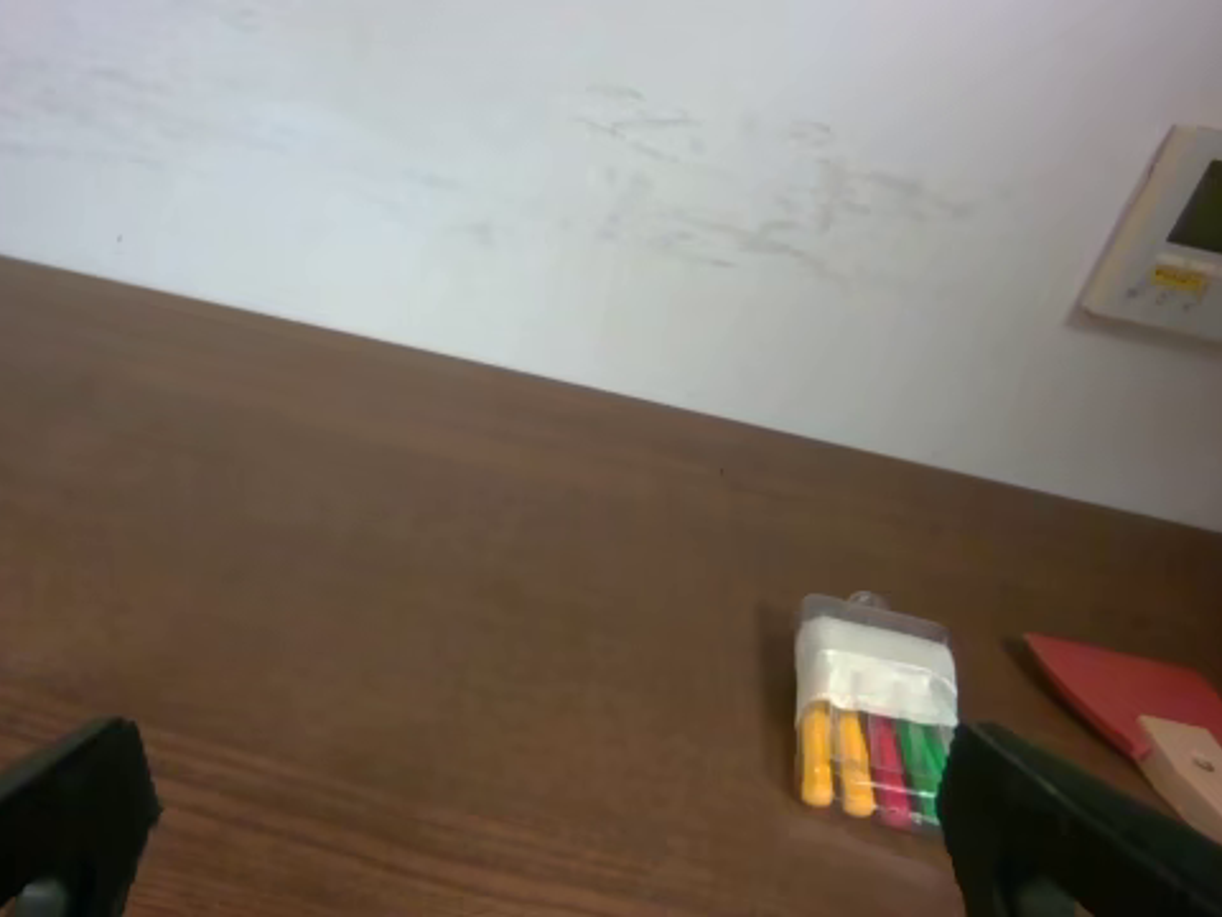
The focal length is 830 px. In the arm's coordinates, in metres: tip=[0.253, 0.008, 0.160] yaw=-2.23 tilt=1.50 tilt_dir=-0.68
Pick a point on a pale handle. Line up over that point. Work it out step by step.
Pale handle: at (1192, 773)
Where the gripper would land: below the image
Gap right in the image ≈ 0.326 m
Gap up in the image ≈ 0.183 m
Image right, in the arm's axes = (cos(yaw), sin(yaw)) = (cos(-2.23), sin(-2.23)) = (-0.612, -0.790)
Image up, in the arm's axes = (-sin(yaw), cos(yaw)) = (0.790, -0.612)
Move = gap right × image right + gap up × image up = 0.326 × (-0.612, -0.790) + 0.183 × (0.790, -0.612) = (-0.055, -0.370) m
Goal = tip + move = (0.253, 0.008) + (-0.055, -0.370) = (0.198, -0.362) m
Length of the move = √((-0.055)² + (-0.370)²) = 0.374 m
Lined up before moving (within 0.02 m)? 0.374 ≥ 0.02, so no
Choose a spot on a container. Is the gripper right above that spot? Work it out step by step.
Container: at (877, 704)
Where the gripper would land: below the image
Gap right in the image ≈ 0.169 m
Gap up in the image ≈ 0.177 m
Image right, in the arm's axes = (cos(yaw), sin(yaw)) = (cos(-2.23), sin(-2.23)) = (-0.612, -0.790)
Image up, in the arm's axes = (-sin(yaw), cos(yaw)) = (0.790, -0.612)
Move = gap right × image right + gap up × image up = 0.169 × (-0.612, -0.790) + 0.177 × (0.790, -0.612) = (0.036, -0.242) m
Goal = tip + move = (0.253, 0.008) + (0.036, -0.242) = (0.289, -0.234) m
Length of the move = √(0.036² + (-0.242)²) = 0.245 m
Lined up (within 0.02 m)? 0.245 ≥ 0.02, so no
